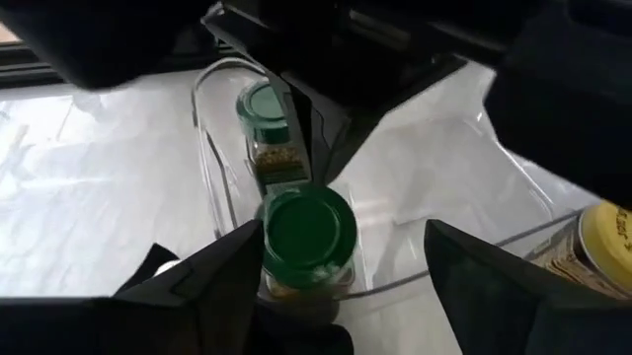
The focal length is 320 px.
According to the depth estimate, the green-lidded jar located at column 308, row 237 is 12.4 cm from the camera.
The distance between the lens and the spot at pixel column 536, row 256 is 18.6 cm.
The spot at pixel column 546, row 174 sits 27.7 cm from the camera.
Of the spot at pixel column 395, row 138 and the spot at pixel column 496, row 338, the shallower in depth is the spot at pixel column 496, row 338.
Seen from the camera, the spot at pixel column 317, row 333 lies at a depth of 18.7 cm.
